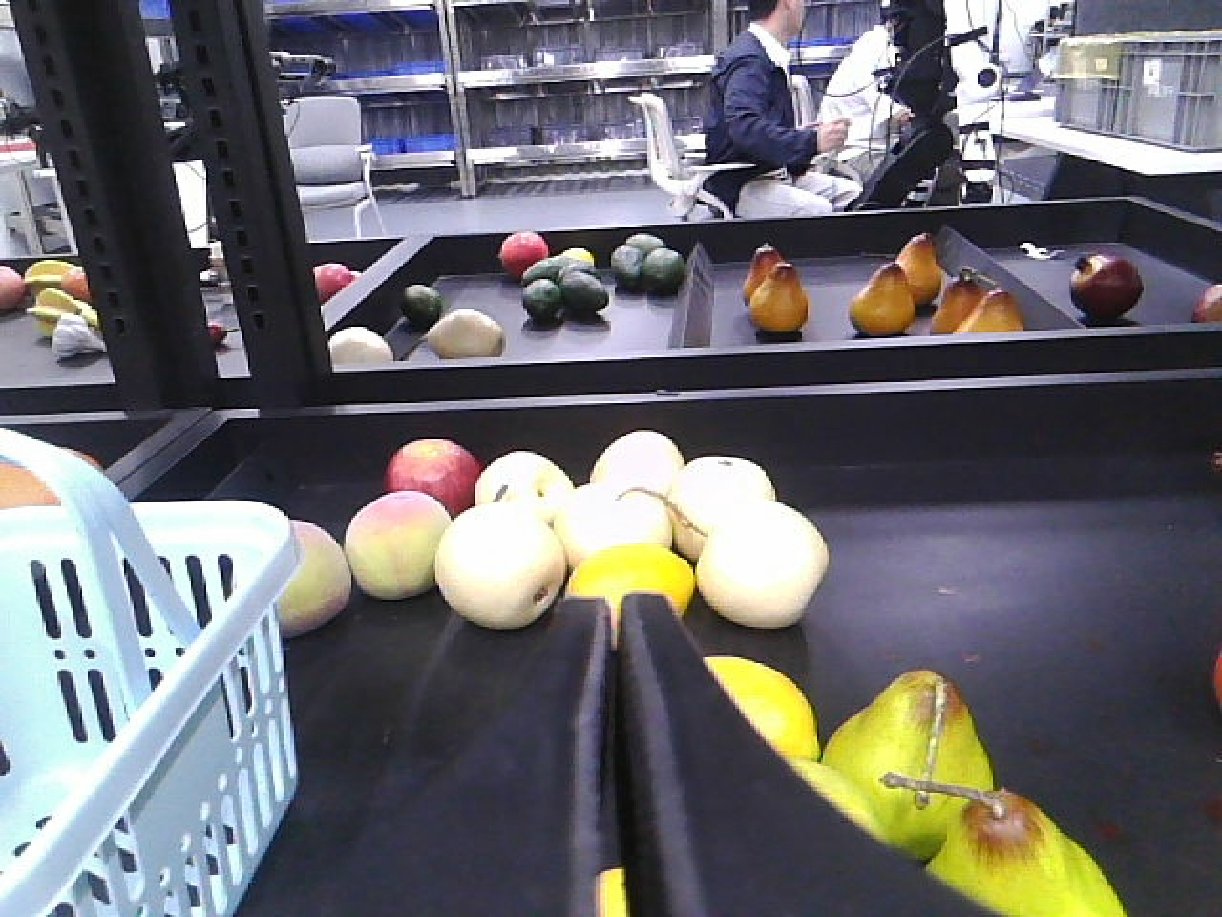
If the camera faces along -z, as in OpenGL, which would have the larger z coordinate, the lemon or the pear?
The lemon.
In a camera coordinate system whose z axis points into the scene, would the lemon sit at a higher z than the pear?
No.
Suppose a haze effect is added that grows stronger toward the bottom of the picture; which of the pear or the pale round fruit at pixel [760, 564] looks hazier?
The pale round fruit.
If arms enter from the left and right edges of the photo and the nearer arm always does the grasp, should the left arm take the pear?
No.
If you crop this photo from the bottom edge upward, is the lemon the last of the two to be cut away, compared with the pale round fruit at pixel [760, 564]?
No.
